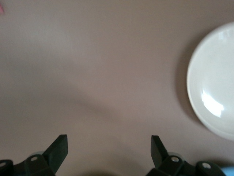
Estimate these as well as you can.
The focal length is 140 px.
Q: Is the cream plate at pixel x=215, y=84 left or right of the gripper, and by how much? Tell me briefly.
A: Roughly 0.190 m right for the cream plate at pixel x=215, y=84.
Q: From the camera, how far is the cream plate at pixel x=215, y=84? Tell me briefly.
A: Looks like 0.258 m.
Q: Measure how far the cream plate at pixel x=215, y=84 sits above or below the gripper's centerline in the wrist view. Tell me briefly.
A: Should be 0.063 m up.
